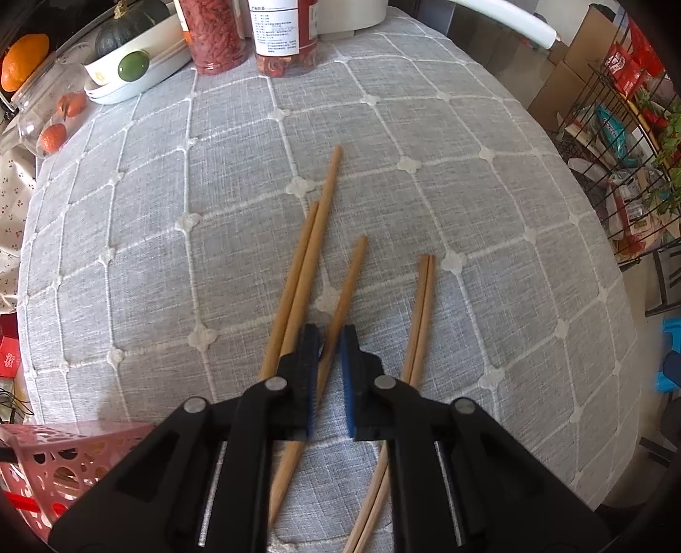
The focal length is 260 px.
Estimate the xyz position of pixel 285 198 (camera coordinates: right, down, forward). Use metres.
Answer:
(-0.025, -0.040, 0.146)

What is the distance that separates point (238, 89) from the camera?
0.18 meters

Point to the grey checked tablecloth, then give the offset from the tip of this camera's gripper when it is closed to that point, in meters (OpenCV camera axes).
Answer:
[170,264], offset (-0.093, -0.037, 0.003)

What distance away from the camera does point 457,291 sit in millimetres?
130

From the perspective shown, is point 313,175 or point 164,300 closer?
point 164,300

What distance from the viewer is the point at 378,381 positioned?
7.8 cm

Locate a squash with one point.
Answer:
[130,29]

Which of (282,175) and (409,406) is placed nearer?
(409,406)

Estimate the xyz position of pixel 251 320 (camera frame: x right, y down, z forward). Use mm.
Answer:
(-39, 27, 126)

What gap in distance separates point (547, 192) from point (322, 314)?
0.20 meters

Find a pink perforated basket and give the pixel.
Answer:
[59,459]

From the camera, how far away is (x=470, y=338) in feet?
0.40

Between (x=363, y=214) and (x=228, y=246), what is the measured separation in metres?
0.08

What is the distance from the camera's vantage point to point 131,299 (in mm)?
127

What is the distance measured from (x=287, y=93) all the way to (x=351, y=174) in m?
0.10

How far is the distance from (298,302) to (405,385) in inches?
2.67

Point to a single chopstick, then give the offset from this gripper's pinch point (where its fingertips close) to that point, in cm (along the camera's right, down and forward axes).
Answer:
(347, 289), offset (0.9, -2.4, 0.0)

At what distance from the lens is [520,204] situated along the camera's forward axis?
14.7cm

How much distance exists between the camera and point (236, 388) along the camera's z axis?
11.5 cm

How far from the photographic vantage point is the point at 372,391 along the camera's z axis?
75 millimetres
